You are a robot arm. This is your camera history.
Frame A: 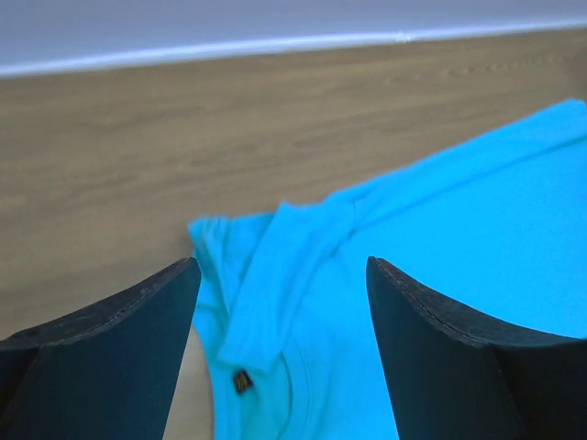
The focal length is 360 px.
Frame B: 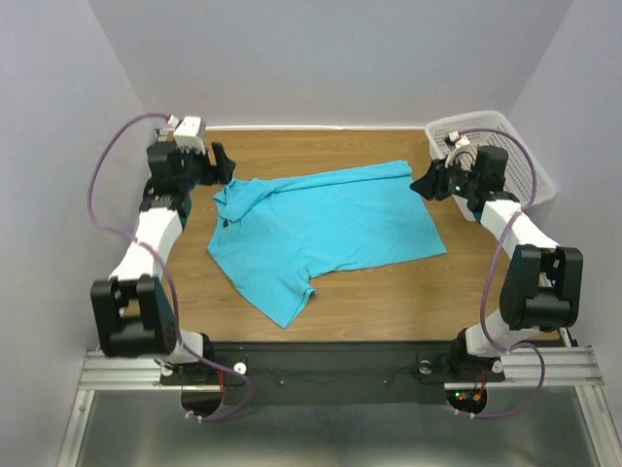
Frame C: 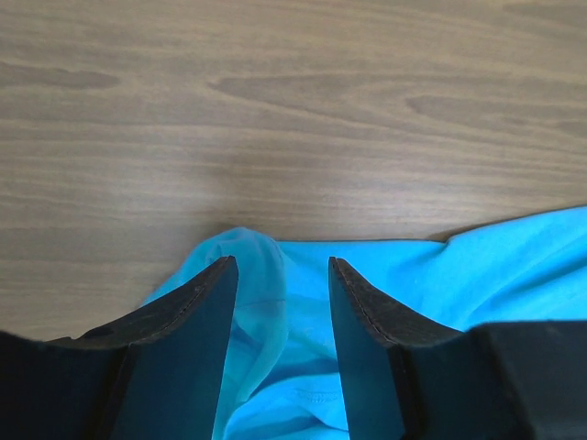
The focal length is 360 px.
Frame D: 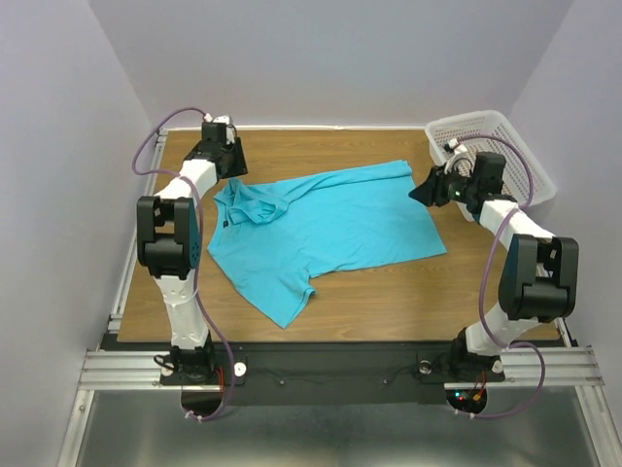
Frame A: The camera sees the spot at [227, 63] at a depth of 17.4 inches.
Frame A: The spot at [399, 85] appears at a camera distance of 18.7 inches.
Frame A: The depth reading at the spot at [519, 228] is 16.7 inches.
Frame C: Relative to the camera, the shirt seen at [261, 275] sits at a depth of 7.8 inches.
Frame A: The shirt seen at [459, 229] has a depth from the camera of 16.1 inches.
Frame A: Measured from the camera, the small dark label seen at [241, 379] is 12.2 inches away.
